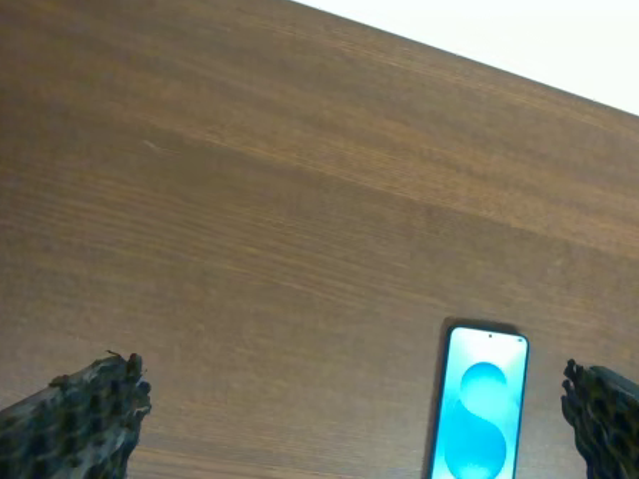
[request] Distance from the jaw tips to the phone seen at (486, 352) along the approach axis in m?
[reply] 0.248
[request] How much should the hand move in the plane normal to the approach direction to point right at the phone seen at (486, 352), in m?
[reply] 0.107 to the right, then 0.212 down
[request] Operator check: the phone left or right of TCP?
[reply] right
